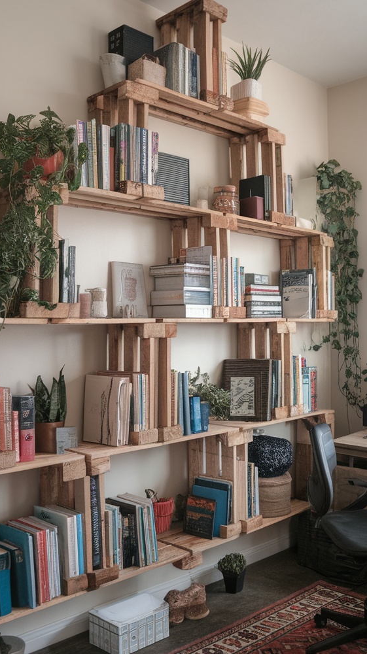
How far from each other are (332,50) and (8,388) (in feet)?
9.33

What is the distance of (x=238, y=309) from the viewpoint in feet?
10.4

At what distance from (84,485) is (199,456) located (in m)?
0.91

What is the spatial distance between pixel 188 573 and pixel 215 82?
2.55 m

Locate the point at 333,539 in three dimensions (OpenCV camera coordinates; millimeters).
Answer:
(615, 872, 2514)

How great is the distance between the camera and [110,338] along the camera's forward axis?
9.51ft

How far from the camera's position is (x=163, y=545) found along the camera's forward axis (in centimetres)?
292

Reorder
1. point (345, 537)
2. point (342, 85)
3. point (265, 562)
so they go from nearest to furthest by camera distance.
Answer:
point (345, 537)
point (265, 562)
point (342, 85)

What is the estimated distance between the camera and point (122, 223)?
2.99 metres

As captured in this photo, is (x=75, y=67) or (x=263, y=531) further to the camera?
(x=263, y=531)

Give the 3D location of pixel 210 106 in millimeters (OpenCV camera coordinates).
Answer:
(131, -1078, 3062)

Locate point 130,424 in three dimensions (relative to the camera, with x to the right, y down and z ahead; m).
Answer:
(-0.23, 0.43, 2.71)

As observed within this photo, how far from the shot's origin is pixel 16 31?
261cm

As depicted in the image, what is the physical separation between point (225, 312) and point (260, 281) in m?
0.57

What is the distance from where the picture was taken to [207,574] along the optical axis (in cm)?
330

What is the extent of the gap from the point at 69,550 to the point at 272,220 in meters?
2.00

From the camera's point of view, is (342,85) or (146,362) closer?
(146,362)

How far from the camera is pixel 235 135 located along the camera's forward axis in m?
3.57

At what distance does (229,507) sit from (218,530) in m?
0.13

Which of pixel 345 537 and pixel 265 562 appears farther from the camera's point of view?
pixel 265 562

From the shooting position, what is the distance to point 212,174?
350 centimetres

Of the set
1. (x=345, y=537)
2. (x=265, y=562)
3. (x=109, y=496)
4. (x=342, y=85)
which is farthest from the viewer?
(x=342, y=85)

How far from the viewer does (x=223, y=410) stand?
3.32 meters
